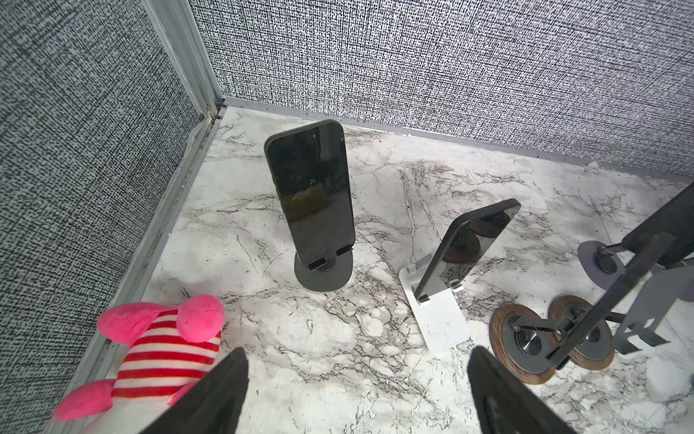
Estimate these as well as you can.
What width must the gripper clear to close on the phone at (x=304, y=152) (mm)? Answer in a sentence.
The phone at (x=304, y=152) is roughly 71 millimetres across.

Range to the phone at (x=304, y=152) (mm)? Answer in a sentence.
From the lens, the phone at (x=304, y=152) is about 209 millimetres away.

Give the depth of the pink striped plush toy relative to the camera. Report lengths in mm. Answer in a sentence.
Measured from the camera, the pink striped plush toy is 226 millimetres away.

